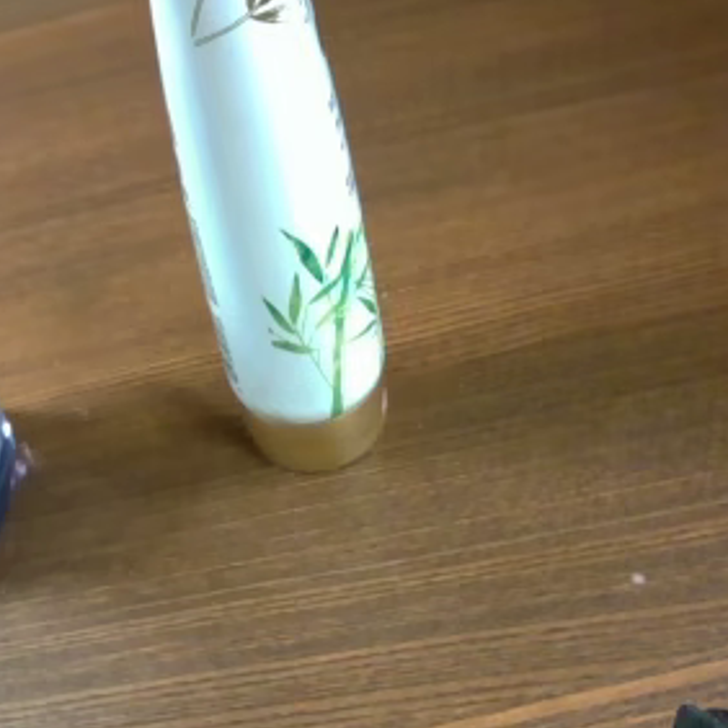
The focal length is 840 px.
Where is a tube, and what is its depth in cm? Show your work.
Position in the image: (282, 259)
Endpoints: (193, 231), (360, 198)
Span in the image = √((360 - 193)² + (231 - 198)²) = 170 px
True span ≈ 4.2 cm
Distance from the camera = focal length × true span / span in the image = 840 × 4.2 / 170 = 20.8 cm
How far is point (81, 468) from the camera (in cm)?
29.1
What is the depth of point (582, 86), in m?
0.388
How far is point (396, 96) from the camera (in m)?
0.410
